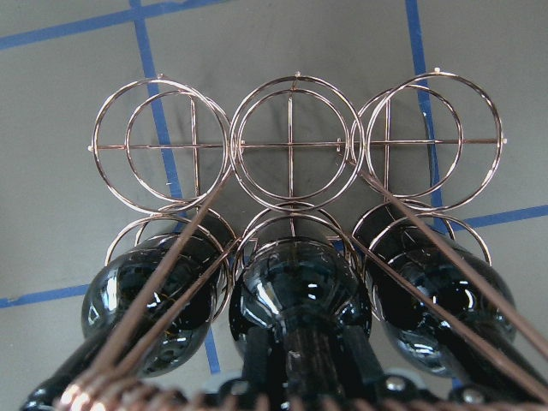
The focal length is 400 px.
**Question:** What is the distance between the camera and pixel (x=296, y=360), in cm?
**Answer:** Approx. 13.6 centimeters

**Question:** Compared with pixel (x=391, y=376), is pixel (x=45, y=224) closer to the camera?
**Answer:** No

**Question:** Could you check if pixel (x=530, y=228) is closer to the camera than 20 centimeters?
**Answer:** No

